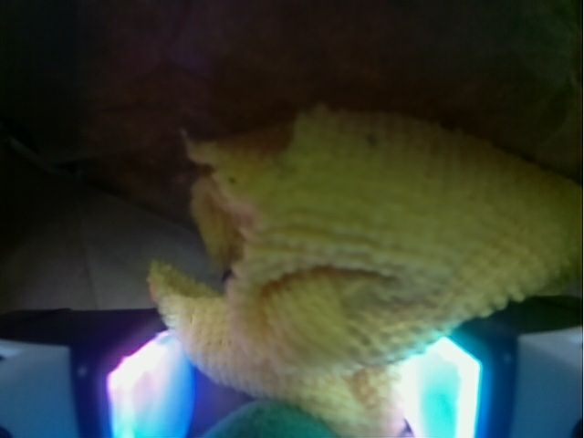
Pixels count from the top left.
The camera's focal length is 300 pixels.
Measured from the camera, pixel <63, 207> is 75 millimeters away.
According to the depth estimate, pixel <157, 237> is 77 millimeters from the camera.
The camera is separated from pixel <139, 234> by 76 millimeters.
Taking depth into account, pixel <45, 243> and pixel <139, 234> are 23 millimeters apart.
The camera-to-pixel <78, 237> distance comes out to 74 millimeters.
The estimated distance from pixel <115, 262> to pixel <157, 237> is 12 millimeters.
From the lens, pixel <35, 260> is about 70 millimeters away.
